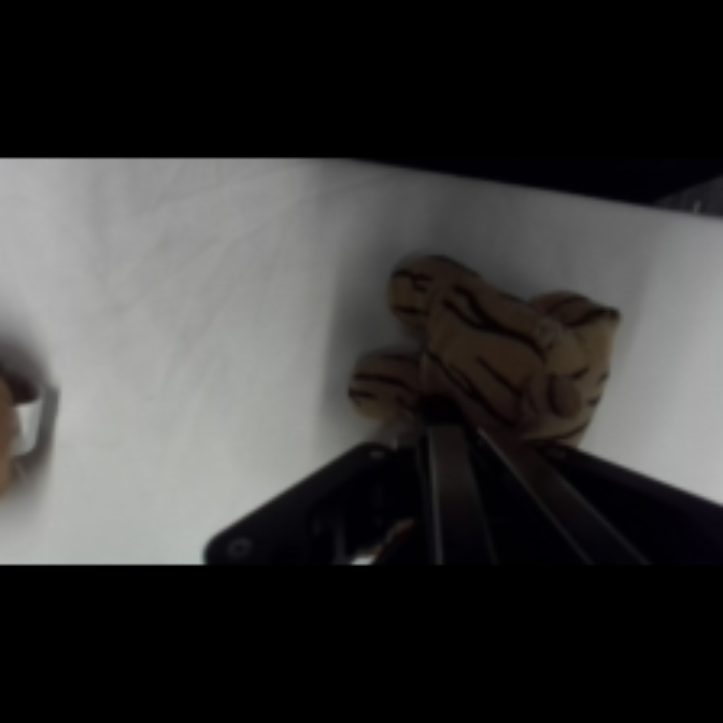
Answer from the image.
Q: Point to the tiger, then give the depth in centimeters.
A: 492,359, 13.8 centimetres
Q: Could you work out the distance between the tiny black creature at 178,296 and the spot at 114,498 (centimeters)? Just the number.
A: Not in this picture
